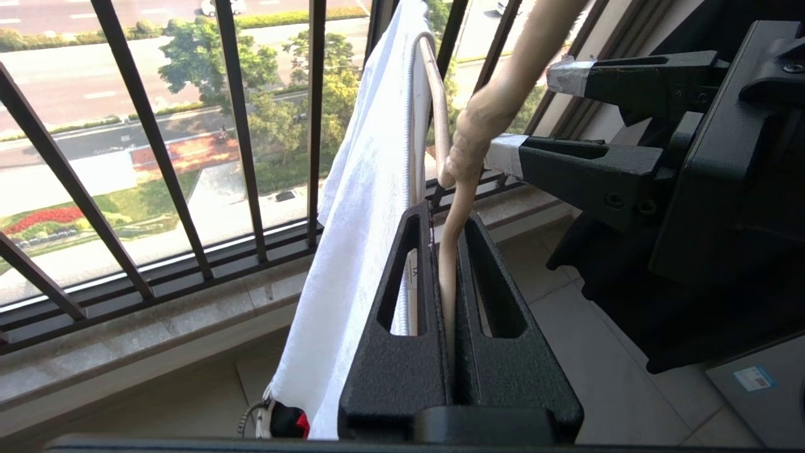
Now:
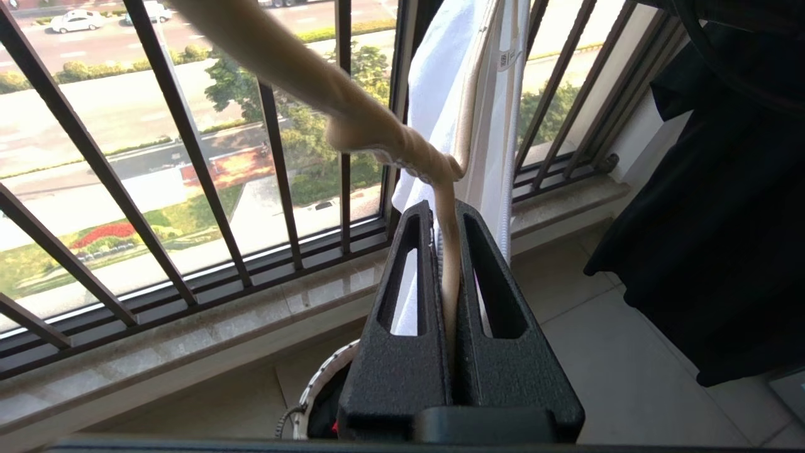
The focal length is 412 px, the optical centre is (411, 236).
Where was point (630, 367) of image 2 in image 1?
[584, 359]
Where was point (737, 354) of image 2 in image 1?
[682, 346]
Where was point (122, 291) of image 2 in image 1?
[69, 283]
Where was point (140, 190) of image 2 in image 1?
[88, 173]
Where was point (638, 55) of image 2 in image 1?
[601, 59]
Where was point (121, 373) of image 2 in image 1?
[66, 370]
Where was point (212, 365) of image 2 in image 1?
[168, 361]
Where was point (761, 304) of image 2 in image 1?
[706, 300]
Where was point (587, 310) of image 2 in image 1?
[546, 304]
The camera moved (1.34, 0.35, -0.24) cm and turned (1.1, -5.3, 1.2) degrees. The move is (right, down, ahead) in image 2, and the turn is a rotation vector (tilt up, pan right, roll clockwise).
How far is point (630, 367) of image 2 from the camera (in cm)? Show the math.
Match in image 1: (584, 359)
Lens distortion: small
Corrected for the turn = (584, 359) rotated by (-1.1, 5.3, -1.2) degrees = (635, 369)
Shift in x = 635 − 630 = 5 px, too small to triangulate
Depth by eye ≈ 124.1 cm
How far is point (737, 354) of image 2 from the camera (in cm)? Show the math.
Match in image 1: (682, 346)
Lens distortion: small
Corrected for the turn = (682, 346) rotated by (-1.1, 5.3, -1.2) degrees = (745, 356)
Shift in x = 745 − 737 = 8 px, too small to triangulate
Depth by eye ≈ 69.0 cm
